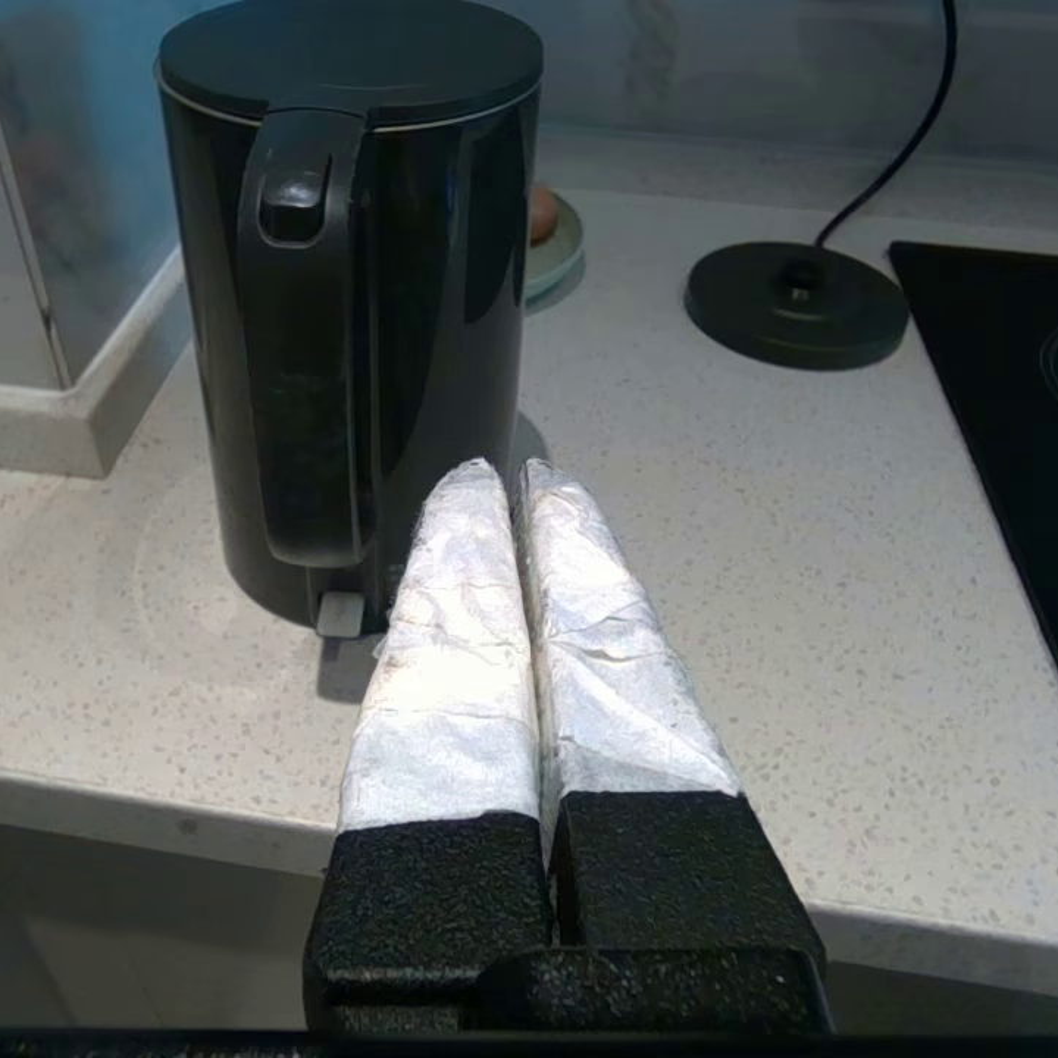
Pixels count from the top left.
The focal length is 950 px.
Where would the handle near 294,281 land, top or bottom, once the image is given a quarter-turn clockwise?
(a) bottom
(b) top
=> b
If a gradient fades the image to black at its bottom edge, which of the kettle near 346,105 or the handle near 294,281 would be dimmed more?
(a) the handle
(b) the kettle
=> a
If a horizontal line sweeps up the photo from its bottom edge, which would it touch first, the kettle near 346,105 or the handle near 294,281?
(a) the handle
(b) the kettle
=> a
